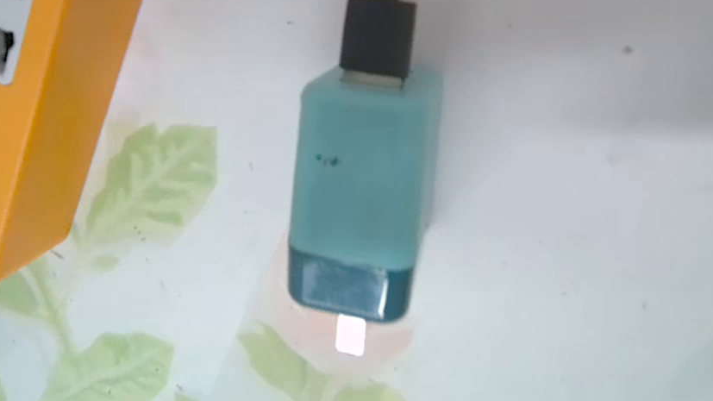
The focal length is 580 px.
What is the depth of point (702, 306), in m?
0.148
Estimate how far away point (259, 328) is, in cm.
18.0
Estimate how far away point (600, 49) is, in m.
0.139
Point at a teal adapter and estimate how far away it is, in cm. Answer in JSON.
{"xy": [369, 125], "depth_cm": 11.8}
